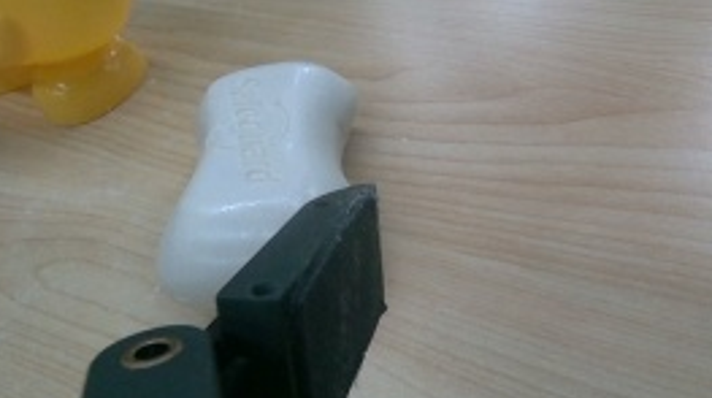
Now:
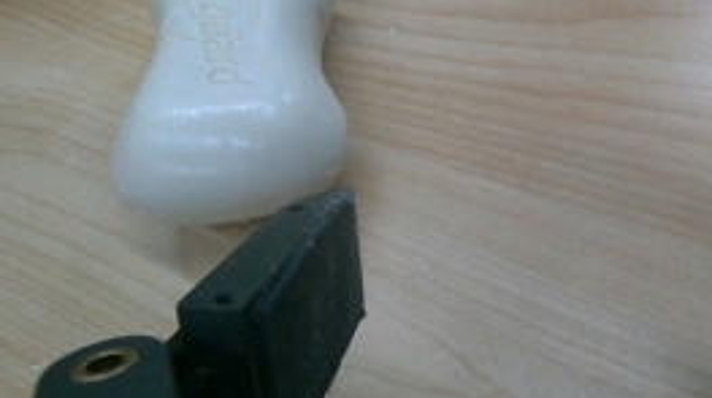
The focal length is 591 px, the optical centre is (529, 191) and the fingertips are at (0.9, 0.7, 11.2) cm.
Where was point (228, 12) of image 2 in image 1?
[262, 125]
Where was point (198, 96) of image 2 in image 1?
[235, 193]
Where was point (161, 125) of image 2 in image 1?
[201, 220]
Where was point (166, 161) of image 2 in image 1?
[205, 251]
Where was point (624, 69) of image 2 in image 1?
[612, 158]
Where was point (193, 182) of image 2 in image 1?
[229, 268]
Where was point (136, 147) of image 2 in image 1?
[179, 240]
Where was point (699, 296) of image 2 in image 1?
[694, 352]
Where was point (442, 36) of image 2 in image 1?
[448, 141]
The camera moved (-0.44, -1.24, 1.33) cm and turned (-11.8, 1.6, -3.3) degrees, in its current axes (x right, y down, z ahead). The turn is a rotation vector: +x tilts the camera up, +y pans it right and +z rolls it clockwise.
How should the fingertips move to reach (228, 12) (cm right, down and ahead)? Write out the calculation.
Same point in image 1: (262, 125)
Lens distortion: small
Corrected for the turn = (262, 125) rotated by (11.8, -1.6, 3.3) degrees = (236, -22)
Shift in y = -22 − 12 = -34 px
Pixels from centre = -22 − 191 = -213 px
Depth = (focal length × move down − pixels from centre × move ahead) ÷ shift = (591 × (-1.24) − (-213) × 1.33) ÷ (-34) = (-732.84 − (-283.29)) ÷ (-34) = -449.55 ÷ (-34) = 13.2 cm
Right of the camera = (x − centre x) × depth ÷ focal length = (228 − 529) × 13.2 ÷ 591 = -6.7 cm
Down from the camera = (y − centre y) × depth ÷ focal length = (12 − 191) × 13.2 ÷ 591 = -4.0 cm
From the fingertips = (right, down, depth) − fingertips = (-6.7, -4.0, 13.2) − (0.9, 0.7, 11.2) = (-7.6, -4.7, 2.0) cm
Between the fingers? no
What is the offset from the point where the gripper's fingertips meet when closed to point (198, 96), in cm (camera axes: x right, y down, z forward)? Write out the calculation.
Same point in image 1: (235, 193)
Lens distortion: small
Corrected for the turn = (235, 193) rotated by (11.8, -1.6, 3.3) degrees = (211, 50)
Shift in y = 50 − 96 = -46 px
Pixels from centre = 50 − 191 = -141 px
Depth = (focal length × move down − pixels from centre × move ahead) ÷ shift = (591 × (-1.24) − (-141) × 1.33) ÷ (-46) = (-732.84 − (-187.53)) ÷ (-46) = -545.31 ÷ (-46) = 11.9 cm
Right of the camera = (x − centre x) × depth ÷ focal length = (198 − 529) × 11.9 ÷ 591 = -6.7 cm
Down from the camera = (y − centre y) × depth ÷ focal length = (96 − 191) × 11.9 ÷ 591 = -1.9 cm
From the fingertips = (right, down, depth) − fingertips = (-6.7, -1.9, 11.9) − (0.9, 0.7, 11.2) = (-7.6, -2.6, 0.7) cm
Between the fingers? no
